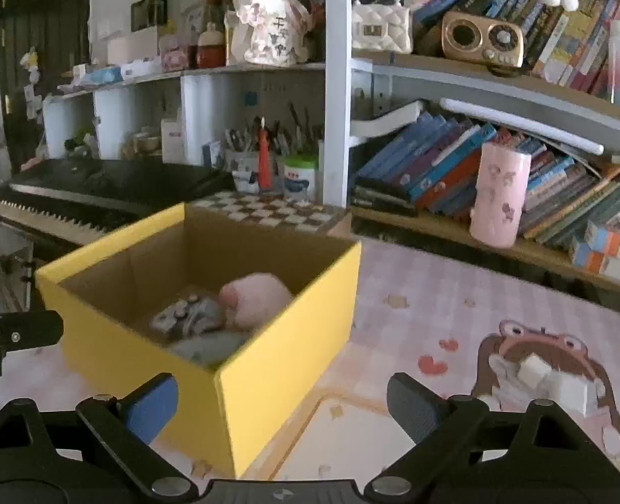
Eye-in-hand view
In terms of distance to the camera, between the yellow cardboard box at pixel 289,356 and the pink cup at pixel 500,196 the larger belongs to the pink cup.
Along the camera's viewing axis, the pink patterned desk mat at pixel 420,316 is 0.455m out.
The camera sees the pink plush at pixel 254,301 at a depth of 0.343m.
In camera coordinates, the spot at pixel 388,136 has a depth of 0.693m.
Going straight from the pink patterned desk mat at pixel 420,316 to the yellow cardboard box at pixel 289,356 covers 0.241m.
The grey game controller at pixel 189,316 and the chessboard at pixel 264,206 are 0.331m apart.
